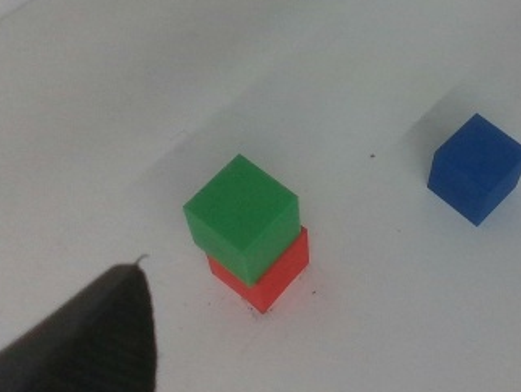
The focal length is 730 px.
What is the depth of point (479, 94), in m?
0.62
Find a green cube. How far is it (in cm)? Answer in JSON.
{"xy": [241, 213], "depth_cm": 43.9}
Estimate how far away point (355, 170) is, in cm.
57.6
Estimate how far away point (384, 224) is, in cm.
54.9
